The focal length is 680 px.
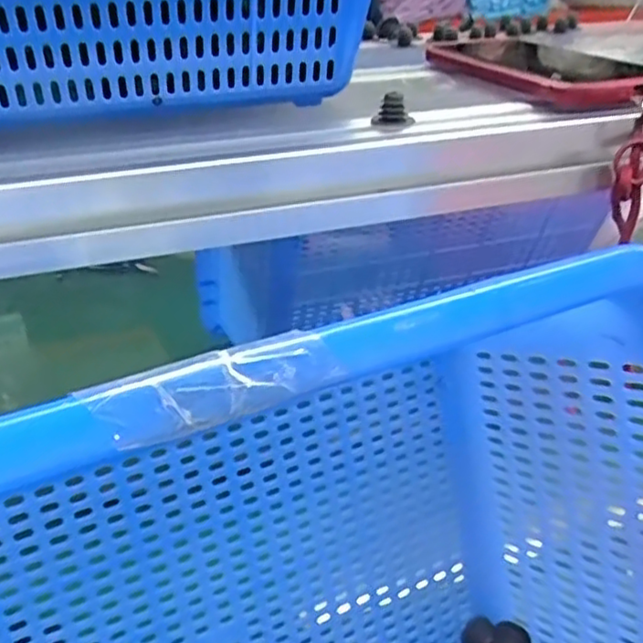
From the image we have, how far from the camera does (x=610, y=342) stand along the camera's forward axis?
0.287 m

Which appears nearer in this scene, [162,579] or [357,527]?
[162,579]

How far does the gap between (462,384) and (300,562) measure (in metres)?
0.123

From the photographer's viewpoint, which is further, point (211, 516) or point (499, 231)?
point (499, 231)

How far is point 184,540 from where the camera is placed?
0.308 meters

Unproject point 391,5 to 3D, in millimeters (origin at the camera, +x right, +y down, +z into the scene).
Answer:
(254, -1147, 2463)

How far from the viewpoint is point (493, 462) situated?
0.361 m

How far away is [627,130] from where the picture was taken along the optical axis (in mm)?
355

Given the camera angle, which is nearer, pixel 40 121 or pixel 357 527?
pixel 40 121

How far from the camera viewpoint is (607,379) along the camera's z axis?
297mm

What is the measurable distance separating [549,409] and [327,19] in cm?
21.6

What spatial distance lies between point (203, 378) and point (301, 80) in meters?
0.211

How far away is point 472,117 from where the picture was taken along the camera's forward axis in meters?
0.345

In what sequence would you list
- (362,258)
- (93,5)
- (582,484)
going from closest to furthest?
(93,5)
(582,484)
(362,258)

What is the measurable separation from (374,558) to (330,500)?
0.145 feet

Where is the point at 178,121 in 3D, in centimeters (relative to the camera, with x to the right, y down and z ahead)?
(-7.1, -9.8, 33.4)

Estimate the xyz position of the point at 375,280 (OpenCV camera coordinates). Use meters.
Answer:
(0.047, -0.035, 0.582)

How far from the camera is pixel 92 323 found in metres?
2.650

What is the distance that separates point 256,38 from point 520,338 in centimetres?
18.9

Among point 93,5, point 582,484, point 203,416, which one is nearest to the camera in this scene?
point 203,416

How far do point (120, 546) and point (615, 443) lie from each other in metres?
0.224

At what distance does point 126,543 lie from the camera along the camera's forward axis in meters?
0.296

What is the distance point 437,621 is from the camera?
1.229ft
